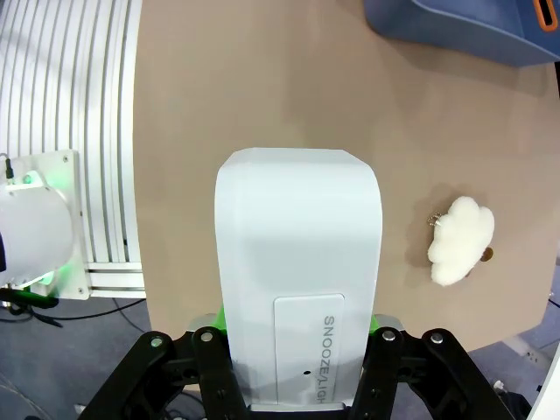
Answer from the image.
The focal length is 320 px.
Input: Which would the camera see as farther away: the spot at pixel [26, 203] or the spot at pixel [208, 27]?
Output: The spot at pixel [26, 203].
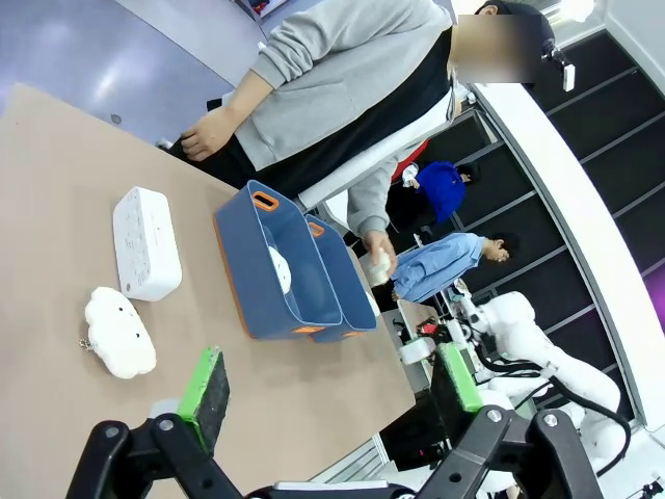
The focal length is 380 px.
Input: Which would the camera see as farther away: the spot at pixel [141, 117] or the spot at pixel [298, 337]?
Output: The spot at pixel [141, 117].
